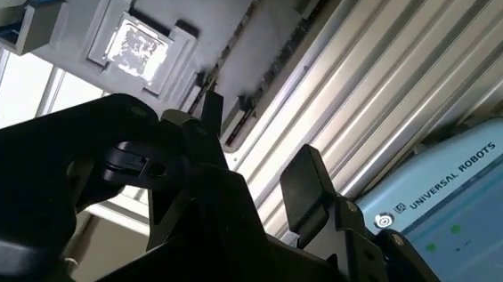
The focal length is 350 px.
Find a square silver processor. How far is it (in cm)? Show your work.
Pixel: (136, 49)
Edge pixels: (113, 35), (162, 63)
Span in pixels = sqrt((162 - 113)**2 + (63 - 35)**2) = 56 px
Actual span ~ 3.6 cm
Depth = focal length * actual span / span in pixels = 350 * 3.6 / 56 = 22.5 cm
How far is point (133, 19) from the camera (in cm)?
23.2
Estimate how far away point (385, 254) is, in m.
0.107
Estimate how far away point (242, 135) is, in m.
0.263
